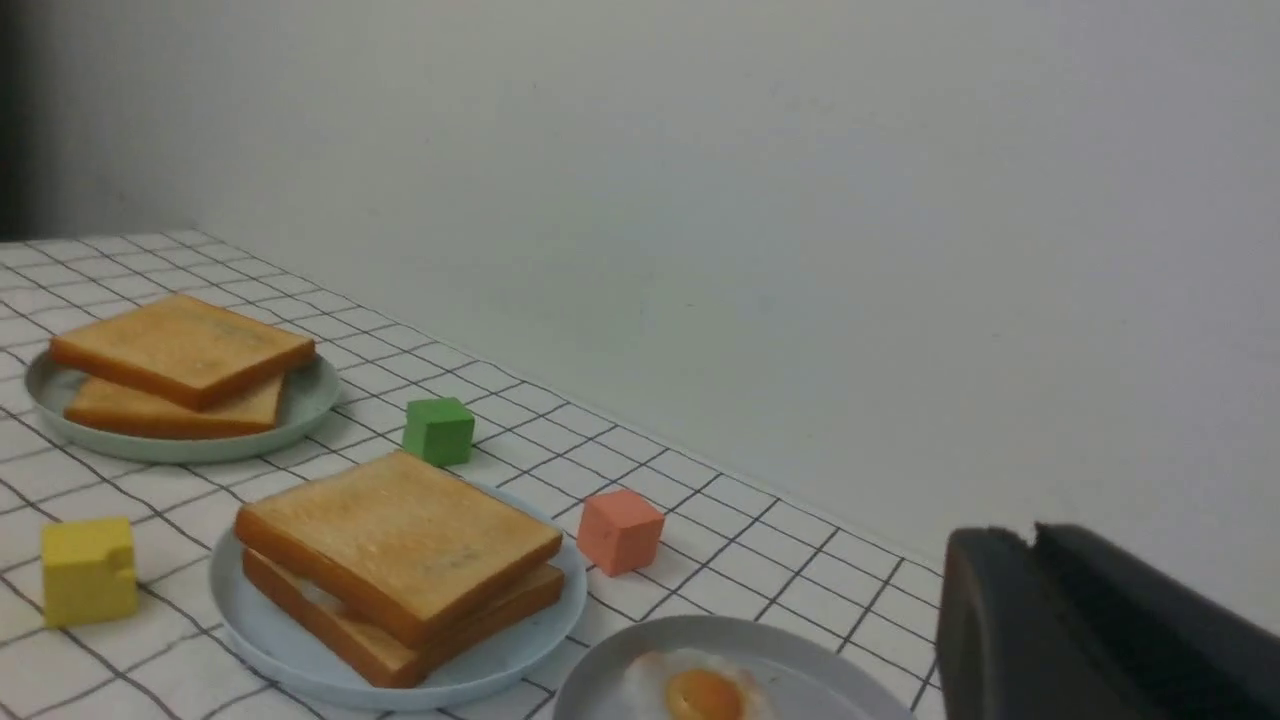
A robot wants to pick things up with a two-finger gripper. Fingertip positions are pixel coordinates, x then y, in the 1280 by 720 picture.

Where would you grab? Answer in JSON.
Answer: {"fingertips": [[555, 523], [646, 578]]}

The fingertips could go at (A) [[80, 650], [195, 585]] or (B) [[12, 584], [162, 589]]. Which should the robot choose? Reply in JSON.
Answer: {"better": "B", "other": "misses"}

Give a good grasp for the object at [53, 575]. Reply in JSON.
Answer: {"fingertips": [[14, 597], [158, 577]]}

